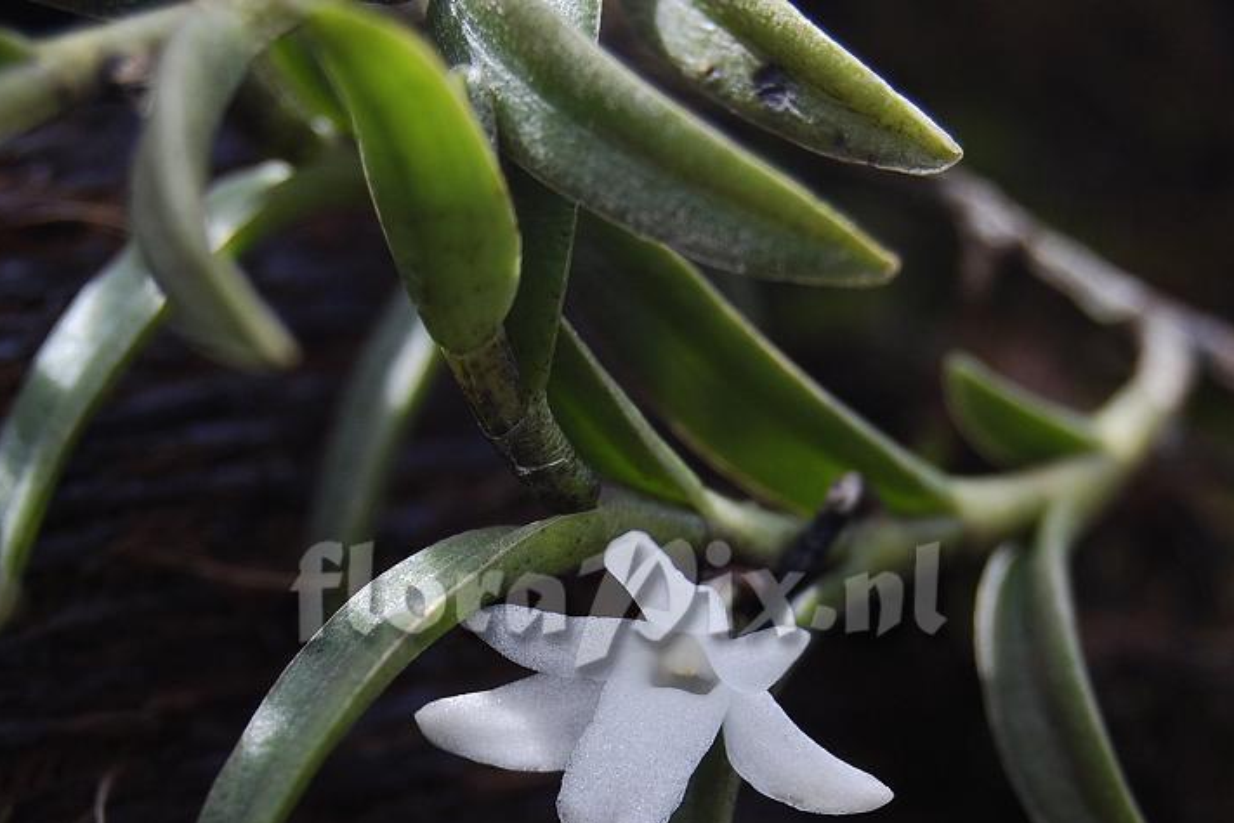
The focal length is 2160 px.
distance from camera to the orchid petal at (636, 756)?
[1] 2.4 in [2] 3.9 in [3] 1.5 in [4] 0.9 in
2
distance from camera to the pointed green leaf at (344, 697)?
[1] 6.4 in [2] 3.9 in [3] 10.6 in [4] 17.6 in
2
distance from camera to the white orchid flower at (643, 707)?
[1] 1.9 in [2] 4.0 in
2
